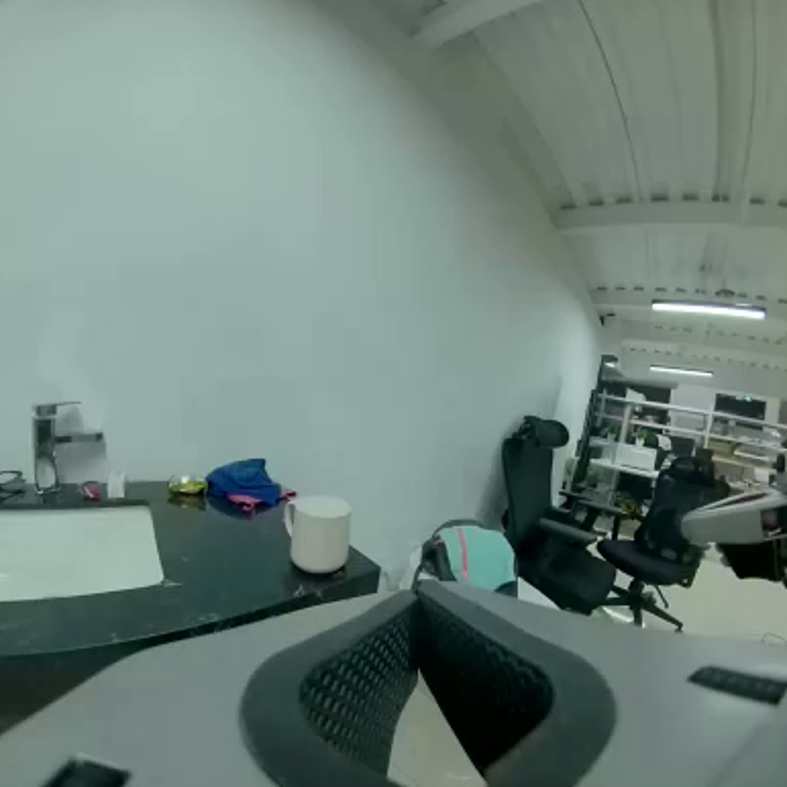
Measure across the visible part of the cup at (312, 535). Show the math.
Physical span ~ 7.9 cm
Edges: (290, 535), (349, 535)
Span in the image = 349 - 290 = 59 px
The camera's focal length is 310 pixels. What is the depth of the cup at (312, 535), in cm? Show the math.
Distance = focal length * physical span / span in the image = 310 * 7.9 / 59 = 41.5 cm
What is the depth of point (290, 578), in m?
0.366
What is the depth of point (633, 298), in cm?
308.7
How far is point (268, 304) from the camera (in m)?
0.692
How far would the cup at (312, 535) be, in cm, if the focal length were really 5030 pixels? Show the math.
Distance = focal length * physical span / span in the image = 5030 * 7.9 / 59 = 673.5 cm
